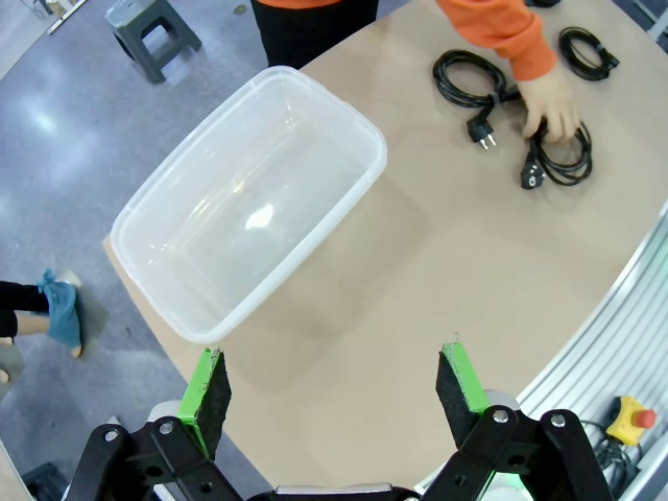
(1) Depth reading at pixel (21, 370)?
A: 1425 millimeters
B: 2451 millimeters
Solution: A
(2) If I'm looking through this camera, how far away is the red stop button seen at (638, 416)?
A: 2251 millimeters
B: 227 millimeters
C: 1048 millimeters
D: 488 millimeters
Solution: D
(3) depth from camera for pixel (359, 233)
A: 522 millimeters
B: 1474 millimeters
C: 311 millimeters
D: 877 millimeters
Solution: A
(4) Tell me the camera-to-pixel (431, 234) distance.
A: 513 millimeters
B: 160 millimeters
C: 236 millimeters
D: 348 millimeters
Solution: A
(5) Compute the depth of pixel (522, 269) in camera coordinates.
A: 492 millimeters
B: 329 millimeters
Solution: A
